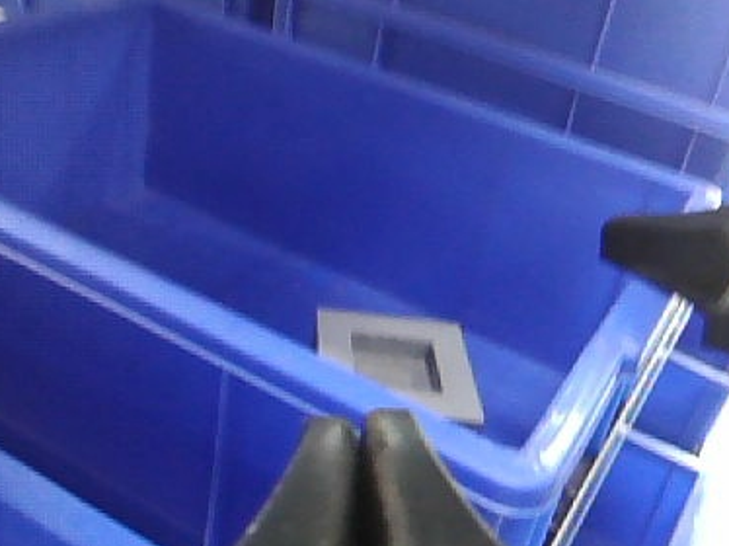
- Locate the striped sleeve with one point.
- No striped sleeve in this image.
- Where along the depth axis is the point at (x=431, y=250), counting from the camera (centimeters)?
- Approx. 73.0 centimetres.
